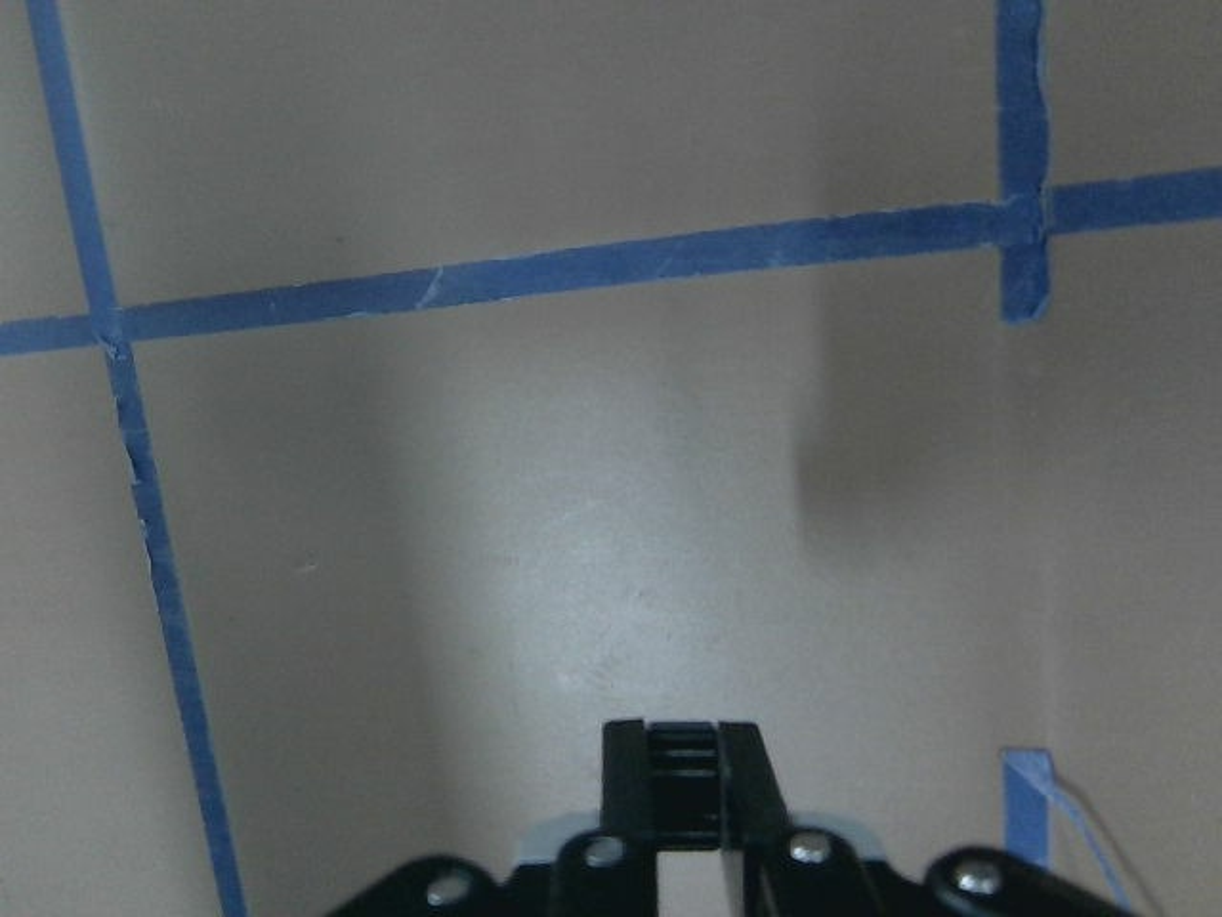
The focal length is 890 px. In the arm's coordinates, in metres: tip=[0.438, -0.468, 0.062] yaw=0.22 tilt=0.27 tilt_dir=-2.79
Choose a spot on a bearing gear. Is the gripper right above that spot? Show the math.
Bearing gear: pixel (686, 738)
Where the gripper would land: (680, 778)
Offset right in the image ≈ 0.002 m
Offset up in the image ≈ 0.011 m
Image right, in the arm's axes = (cos(yaw), sin(yaw)) = (cos(0.22), sin(0.22)) = (0.976, 0.218)
Image up, in the arm's axes = (-sin(yaw), cos(yaw)) = (-0.218, 0.976)
Move = offset right × image right + offset up × image up = 0.002 × (0.976, 0.218) + 0.011 × (-0.218, 0.976) = (0.000, 0.011) m
Target = tip + move = (0.438, -0.468) + (0.000, 0.011) = (0.438, -0.457) m
Distance to move = √(0.000² + 0.011²) = 0.011 m
Lined up (within 0.02 m)? 0.011 < 0.02, so yes
